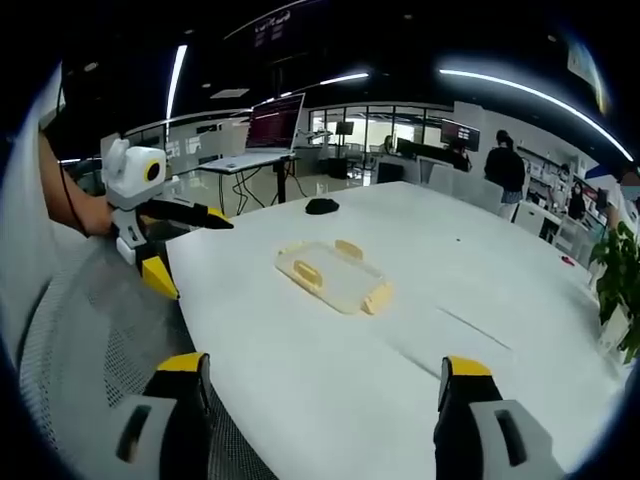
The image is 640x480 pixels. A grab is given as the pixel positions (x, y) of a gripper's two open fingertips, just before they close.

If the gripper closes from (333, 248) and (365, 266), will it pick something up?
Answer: Yes

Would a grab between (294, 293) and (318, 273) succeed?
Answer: Yes

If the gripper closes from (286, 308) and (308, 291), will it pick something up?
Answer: No

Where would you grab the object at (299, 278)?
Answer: [[284, 272], [332, 291]]

